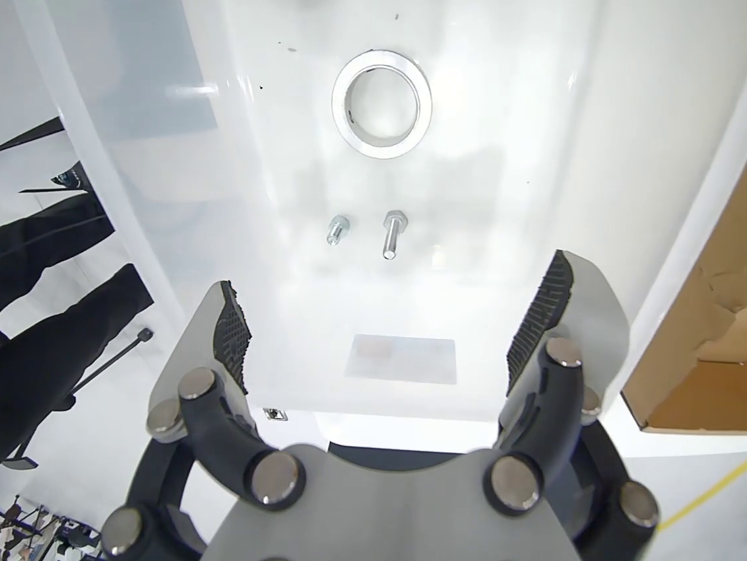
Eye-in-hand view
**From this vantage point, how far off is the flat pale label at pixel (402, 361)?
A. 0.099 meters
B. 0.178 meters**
B

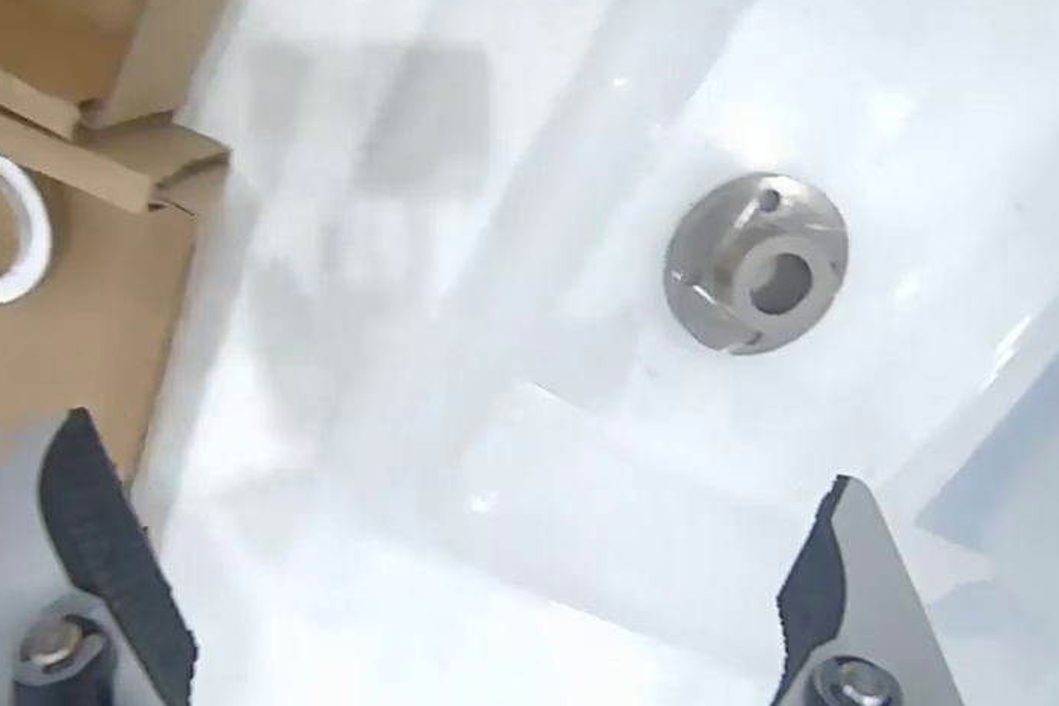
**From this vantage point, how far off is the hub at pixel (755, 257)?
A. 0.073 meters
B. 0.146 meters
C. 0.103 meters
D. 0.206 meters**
D

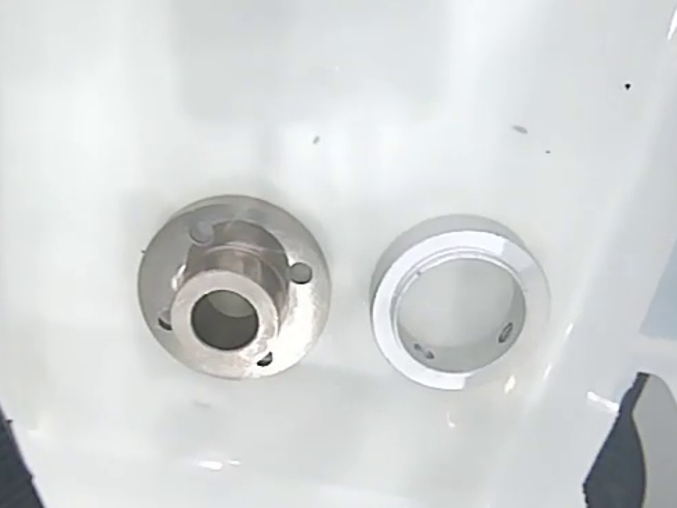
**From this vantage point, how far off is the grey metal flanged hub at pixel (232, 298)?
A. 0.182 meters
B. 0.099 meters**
A

